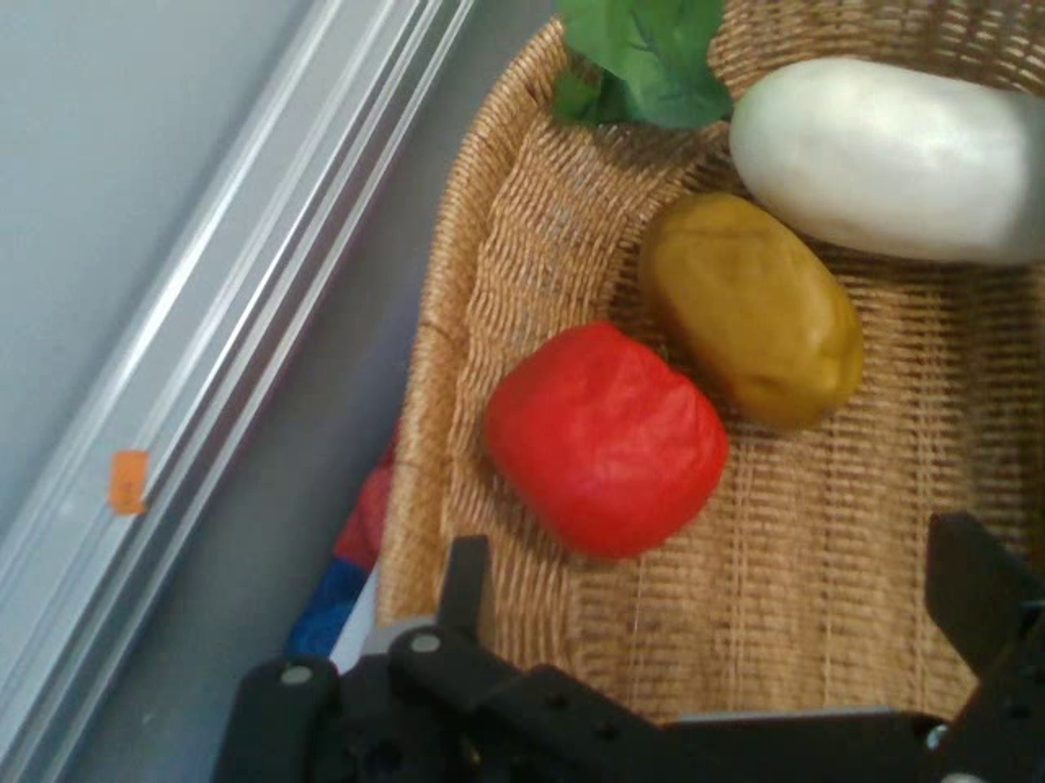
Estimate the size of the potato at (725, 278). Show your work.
True size ≈ 8.9 cm
Edge pixels: (662, 209), (841, 405)
Size in the image = √((841 − 662)² + (405 − 209)²) = 265 px
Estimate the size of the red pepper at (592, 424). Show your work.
True size ≈ 7.2 cm
Edge pixels: (532, 355), (682, 527)
Size in the image = √((682 − 532)² + (527 − 355)²) = 228 px
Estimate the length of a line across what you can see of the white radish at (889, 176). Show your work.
True size ≈ 5.9 cm
Edge pixels: (876, 254), (909, 71)
Size in the image = √((909 − 876)² + (254 − 71)²) = 186 px
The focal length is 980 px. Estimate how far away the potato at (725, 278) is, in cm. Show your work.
Distance from the camera = focal length × true size ÷ size in the image = 980 × 8.9 ÷ 265 = 32.9 cm
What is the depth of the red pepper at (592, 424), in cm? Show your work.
Distance from the camera = focal length × true size ÷ size in the image = 980 × 7.2 ÷ 228 = 30.9 cm
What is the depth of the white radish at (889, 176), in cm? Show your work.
Distance from the camera = focal length × true size ÷ size in the image = 980 × 5.9 ÷ 186 = 31.1 cm
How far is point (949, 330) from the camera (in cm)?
34.9
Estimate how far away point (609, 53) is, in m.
0.348
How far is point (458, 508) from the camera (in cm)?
32.3
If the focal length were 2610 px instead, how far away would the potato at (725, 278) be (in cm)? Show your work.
Distance from the camera = focal length × true size ÷ size in the image = 2610 × 8.9 ÷ 265 = 87.7 cm
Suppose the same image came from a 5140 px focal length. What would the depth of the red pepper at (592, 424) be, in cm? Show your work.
Distance from the camera = focal length × true size ÷ size in the image = 5140 × 7.2 ÷ 228 = 162.3 cm
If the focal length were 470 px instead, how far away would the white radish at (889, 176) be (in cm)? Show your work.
Distance from the camera = focal length × true size ÷ size in the image = 470 × 5.9 ÷ 186 = 14.9 cm
